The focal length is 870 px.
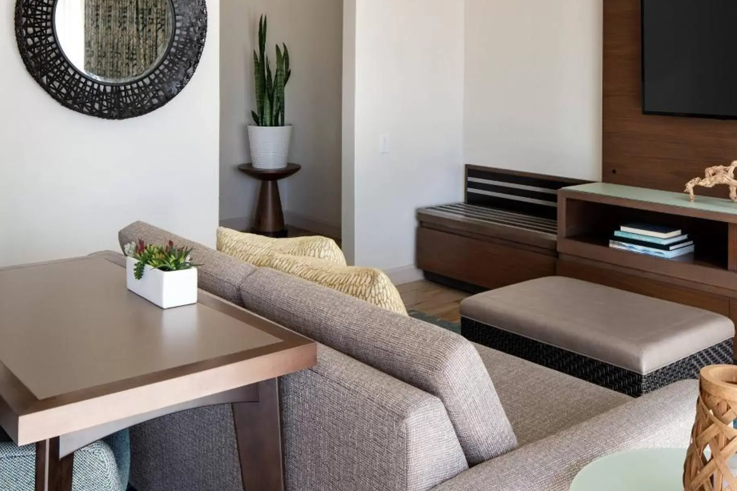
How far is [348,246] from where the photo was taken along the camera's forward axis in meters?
5.13

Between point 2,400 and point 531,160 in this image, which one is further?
point 531,160

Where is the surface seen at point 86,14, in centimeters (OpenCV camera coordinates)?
(-128, -105, 394)

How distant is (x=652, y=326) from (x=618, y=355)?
10.2 inches

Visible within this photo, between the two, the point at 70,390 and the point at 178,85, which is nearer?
the point at 70,390

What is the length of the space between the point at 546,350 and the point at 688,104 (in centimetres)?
181

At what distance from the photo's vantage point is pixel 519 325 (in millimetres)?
3227

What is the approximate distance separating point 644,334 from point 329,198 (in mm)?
4073

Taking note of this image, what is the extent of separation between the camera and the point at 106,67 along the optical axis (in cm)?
403

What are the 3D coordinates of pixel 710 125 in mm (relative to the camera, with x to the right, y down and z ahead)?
(1659, -582, 4252)

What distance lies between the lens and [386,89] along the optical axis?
5.16 meters

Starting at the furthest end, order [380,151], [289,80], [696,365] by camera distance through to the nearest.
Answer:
[289,80]
[380,151]
[696,365]

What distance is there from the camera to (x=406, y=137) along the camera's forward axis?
5.31 meters

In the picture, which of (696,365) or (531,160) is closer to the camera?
(696,365)

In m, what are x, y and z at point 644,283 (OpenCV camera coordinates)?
(1.31, 0.18, 4.14)

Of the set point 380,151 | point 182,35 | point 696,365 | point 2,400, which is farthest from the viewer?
point 380,151

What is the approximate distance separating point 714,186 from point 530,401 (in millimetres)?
2426

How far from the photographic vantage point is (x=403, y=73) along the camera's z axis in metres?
5.24

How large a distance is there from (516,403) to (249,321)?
0.84m

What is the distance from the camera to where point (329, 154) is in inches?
266

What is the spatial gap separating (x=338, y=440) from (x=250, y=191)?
5.54m

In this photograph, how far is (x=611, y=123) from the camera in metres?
4.68

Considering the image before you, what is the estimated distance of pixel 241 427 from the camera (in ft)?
5.72
